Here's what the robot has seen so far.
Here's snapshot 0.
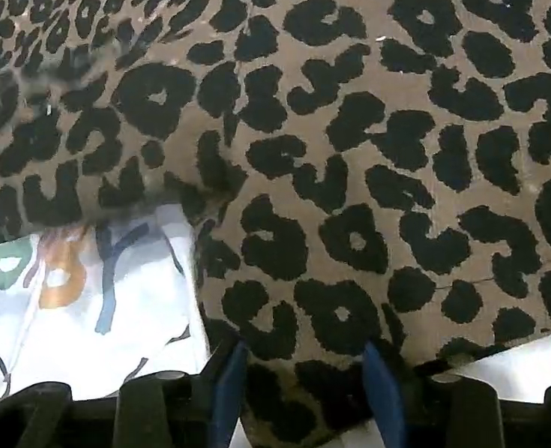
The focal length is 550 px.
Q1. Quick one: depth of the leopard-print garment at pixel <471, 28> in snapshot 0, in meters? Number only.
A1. 0.164

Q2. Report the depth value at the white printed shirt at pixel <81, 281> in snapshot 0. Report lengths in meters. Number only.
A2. 0.240

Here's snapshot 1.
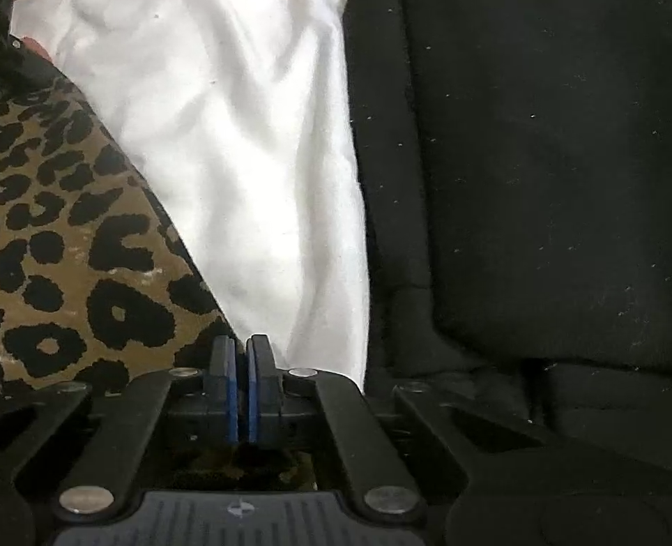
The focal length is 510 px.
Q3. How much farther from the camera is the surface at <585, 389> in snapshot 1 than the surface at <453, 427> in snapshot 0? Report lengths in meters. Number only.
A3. 0.054

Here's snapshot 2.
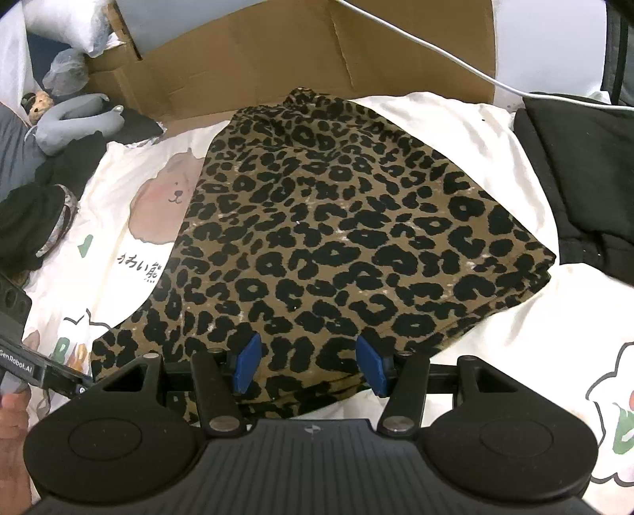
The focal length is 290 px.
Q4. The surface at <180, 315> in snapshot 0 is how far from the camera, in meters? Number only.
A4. 0.210

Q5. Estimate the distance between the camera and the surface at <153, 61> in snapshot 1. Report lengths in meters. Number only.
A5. 0.231

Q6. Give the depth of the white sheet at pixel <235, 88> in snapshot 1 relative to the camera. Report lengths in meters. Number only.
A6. 0.214

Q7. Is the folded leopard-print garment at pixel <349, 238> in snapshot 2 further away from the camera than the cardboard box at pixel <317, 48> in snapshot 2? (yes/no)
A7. No

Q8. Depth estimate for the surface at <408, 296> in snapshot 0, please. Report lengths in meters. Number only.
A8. 0.157

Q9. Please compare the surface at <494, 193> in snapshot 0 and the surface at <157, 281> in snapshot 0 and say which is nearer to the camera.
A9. surface at <494, 193> in snapshot 0

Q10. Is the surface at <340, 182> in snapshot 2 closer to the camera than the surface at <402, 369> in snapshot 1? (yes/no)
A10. No

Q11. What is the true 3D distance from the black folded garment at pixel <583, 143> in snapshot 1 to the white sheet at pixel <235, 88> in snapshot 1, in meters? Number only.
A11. 0.147

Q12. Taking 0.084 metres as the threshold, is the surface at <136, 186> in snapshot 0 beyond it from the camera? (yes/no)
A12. Yes

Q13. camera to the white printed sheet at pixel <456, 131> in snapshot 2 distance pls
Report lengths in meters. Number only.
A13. 0.302

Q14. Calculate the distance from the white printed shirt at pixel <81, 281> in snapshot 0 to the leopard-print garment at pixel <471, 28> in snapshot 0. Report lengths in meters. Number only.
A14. 0.191

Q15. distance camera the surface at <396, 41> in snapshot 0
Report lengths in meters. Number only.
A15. 0.175

